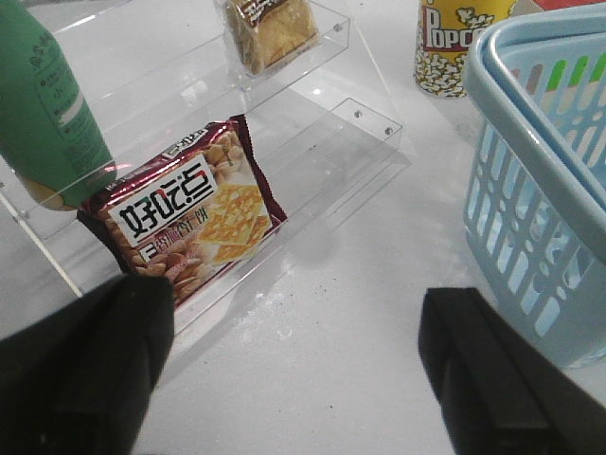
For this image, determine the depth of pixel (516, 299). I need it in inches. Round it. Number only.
15

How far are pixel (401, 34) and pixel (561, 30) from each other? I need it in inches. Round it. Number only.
14

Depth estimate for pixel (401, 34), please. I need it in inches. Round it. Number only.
27

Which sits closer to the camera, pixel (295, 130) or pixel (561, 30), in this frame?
pixel (561, 30)

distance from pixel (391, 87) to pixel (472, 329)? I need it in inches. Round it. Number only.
21

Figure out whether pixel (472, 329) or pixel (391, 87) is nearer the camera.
pixel (472, 329)

